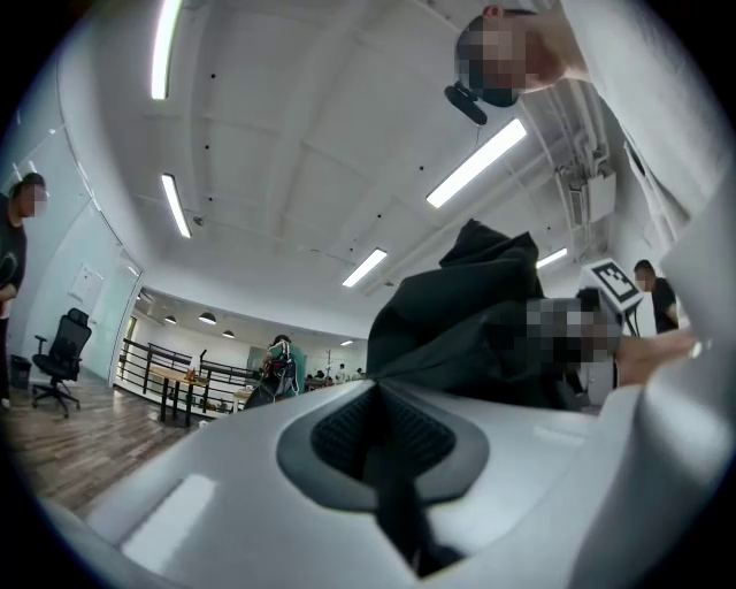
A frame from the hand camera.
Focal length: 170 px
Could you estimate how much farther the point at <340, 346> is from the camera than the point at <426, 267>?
I'd say 253 centimetres.
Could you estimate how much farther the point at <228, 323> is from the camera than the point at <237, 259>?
I'd say 196 centimetres.
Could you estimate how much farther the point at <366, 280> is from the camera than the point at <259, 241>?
I'd say 110 centimetres.
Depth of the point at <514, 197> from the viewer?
Maybe 200 centimetres.
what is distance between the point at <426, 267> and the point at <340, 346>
approx 428 centimetres
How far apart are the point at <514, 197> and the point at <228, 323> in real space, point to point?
Roughly 845 centimetres in a straight line.
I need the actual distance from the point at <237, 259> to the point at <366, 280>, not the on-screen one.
Around 307 centimetres.
